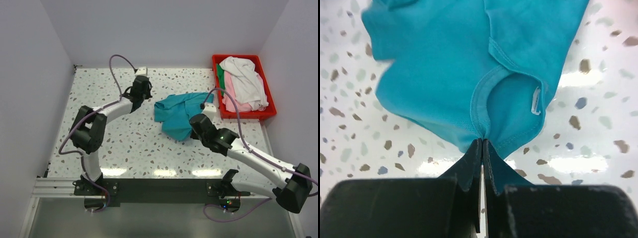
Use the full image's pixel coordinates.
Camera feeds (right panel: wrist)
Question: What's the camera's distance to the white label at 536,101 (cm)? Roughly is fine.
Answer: Roughly 24 centimetres.

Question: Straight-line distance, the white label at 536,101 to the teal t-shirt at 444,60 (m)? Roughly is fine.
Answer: Roughly 0.13 metres.

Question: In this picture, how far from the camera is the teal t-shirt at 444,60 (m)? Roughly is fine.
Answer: Roughly 0.26 metres.

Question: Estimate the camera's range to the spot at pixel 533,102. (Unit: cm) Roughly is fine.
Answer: Roughly 24 centimetres.

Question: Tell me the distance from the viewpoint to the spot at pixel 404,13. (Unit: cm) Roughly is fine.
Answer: Roughly 29 centimetres.

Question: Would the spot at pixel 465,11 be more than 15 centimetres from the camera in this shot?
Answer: Yes.

